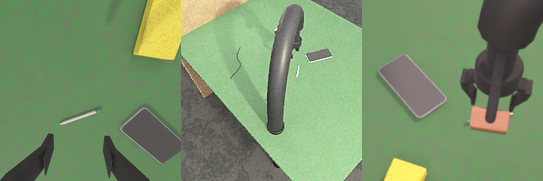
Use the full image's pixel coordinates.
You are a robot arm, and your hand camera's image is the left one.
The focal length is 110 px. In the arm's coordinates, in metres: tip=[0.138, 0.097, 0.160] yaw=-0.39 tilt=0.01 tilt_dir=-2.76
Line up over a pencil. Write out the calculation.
Pencil: pixel (80, 117)
Spot straight below the gripper: (80, 101)
Error right in the image ~ 0.001 m
Error up in the image ~ -0.035 m
Image right, in the arm's axes = (cos(yaw), sin(yaw)) = (cos(-0.39), sin(-0.39)) = (0.925, -0.380)
Image up, in the arm's axes = (-sin(yaw), cos(yaw)) = (0.380, 0.925)
Move = error right * image right + error up * image up = 0.001 * (0.925, -0.380) + (-0.035) * (0.380, 0.925) = (-0.012, -0.033) m
Goal = tip + move = (0.138, 0.097) + (-0.012, -0.033) = (0.126, 0.064) m
Distance to move = sqrt((-0.012)**2 + (-0.033)**2) = 0.035 m
Lined up to begin with (within 0.02 m)? 0.035 >= 0.02, so no
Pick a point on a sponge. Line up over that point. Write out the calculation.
Sponge: pixel (162, 28)
Spot straight below the gripper: (80, 101)
Error right in the image ~ 0.127 m
Error up in the image ~ 0.145 m
Image right, in the arm's axes = (cos(yaw), sin(yaw)) = (cos(-0.39), sin(-0.39)) = (0.925, -0.380)
Image up, in the arm's axes = (-sin(yaw), cos(yaw)) = (0.380, 0.925)
Move = error right * image right + error up * image up = 0.127 * (0.925, -0.380) + 0.145 * (0.380, 0.925) = (0.173, 0.086) m
Goal = tip + move = (0.138, 0.097) + (0.173, 0.086) = (0.311, 0.183) m
Distance to move = sqrt(0.173**2 + 0.086**2) = 0.193 m
Lined up to begin with (within 0.02 m)? 0.193 >= 0.02, so no
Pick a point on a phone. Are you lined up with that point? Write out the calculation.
Phone: pixel (152, 135)
Spot straight below the gripper: (80, 101)
Error right in the image ~ 0.172 m
Error up in the image ~ -0.074 m
Image right, in the arm's axes = (cos(yaw), sin(yaw)) = (cos(-0.39), sin(-0.39)) = (0.925, -0.380)
Image up, in the arm's axes = (-sin(yaw), cos(yaw)) = (0.380, 0.925)
Move = error right * image right + error up * image up = 0.172 * (0.925, -0.380) + (-0.074) * (0.380, 0.925) = (0.131, -0.134) m
Goal = tip + move = (0.138, 0.097) + (0.131, -0.134) = (0.269, -0.037) m
Distance to move = sqrt(0.131**2 + (-0.134)**2) = 0.187 m
Lined up (within 0.02 m)? 0.187 >= 0.02, so no
